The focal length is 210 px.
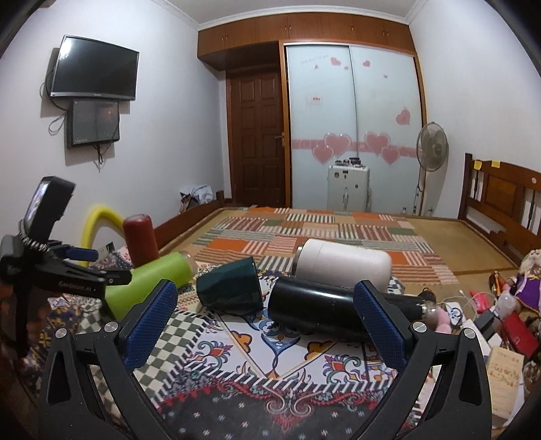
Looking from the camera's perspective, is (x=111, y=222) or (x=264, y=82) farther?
(x=264, y=82)

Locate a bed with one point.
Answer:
(321,234)

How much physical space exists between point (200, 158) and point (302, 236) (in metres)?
1.78

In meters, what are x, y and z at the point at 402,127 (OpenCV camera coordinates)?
(1.403, -0.990, 1.619)

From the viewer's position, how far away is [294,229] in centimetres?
106.1

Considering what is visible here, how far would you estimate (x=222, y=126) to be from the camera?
2676mm

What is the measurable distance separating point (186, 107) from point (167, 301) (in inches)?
91.05

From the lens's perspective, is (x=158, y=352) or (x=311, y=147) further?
(x=311, y=147)

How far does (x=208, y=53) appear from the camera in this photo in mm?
1775

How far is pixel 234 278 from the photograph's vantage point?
25.9cm

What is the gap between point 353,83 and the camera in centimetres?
161.8

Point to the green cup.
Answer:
(152,281)

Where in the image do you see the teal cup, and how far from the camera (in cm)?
(233,288), 25.8 cm

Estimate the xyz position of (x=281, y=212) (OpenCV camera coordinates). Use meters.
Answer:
(0.107, -0.077, 1.341)

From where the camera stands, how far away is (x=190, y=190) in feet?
6.94

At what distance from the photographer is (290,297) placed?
0.22 metres

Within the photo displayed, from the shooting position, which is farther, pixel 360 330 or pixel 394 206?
pixel 394 206

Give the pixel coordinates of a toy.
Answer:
(527, 284)

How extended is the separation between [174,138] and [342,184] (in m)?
1.59

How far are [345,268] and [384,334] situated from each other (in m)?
0.19

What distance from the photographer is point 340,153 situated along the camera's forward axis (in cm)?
191.5
